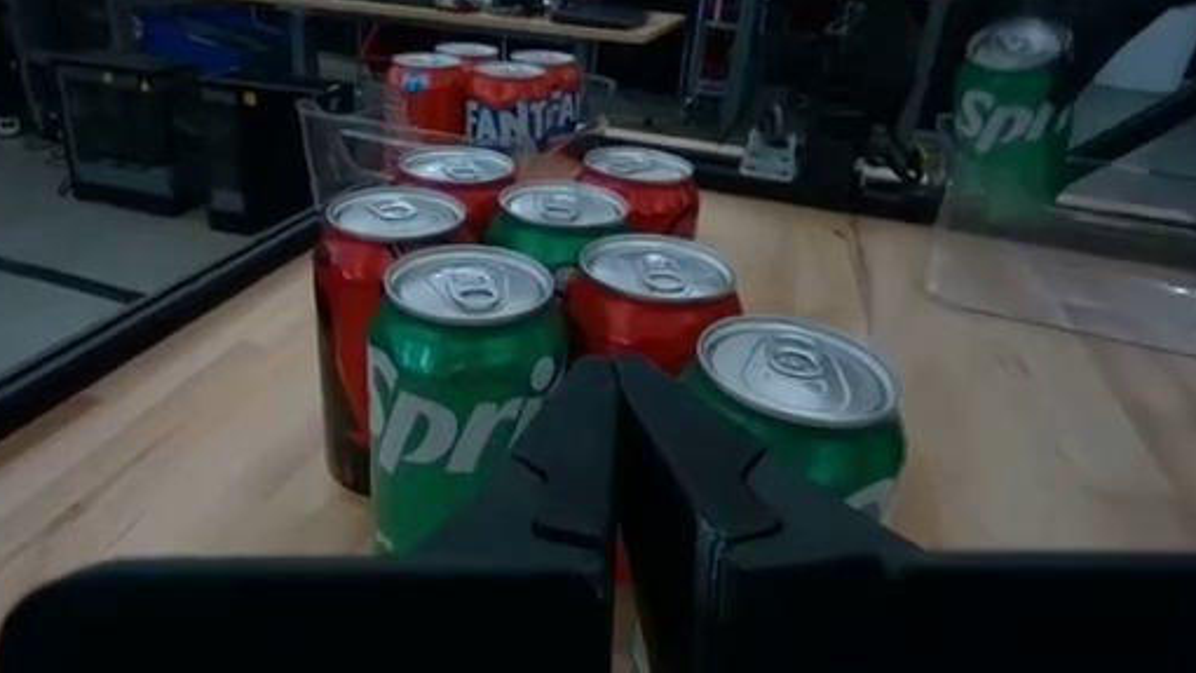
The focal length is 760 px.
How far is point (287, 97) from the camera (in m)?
2.673
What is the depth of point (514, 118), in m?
0.562
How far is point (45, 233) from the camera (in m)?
2.667
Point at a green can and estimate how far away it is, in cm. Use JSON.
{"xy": [789, 376], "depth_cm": 21.1}
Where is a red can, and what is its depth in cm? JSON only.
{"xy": [641, 172], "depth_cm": 36.9}
